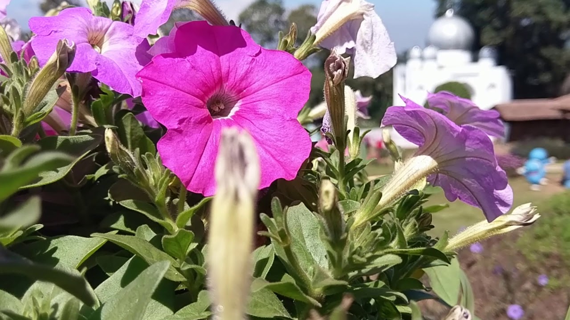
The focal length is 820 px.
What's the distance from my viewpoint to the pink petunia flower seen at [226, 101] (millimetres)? 354 mm
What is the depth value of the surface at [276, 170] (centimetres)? 34.9 cm
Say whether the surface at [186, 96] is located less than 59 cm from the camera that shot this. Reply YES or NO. YES
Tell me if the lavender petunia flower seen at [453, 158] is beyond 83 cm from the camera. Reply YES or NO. NO
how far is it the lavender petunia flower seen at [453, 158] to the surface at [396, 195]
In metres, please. 0.030 m
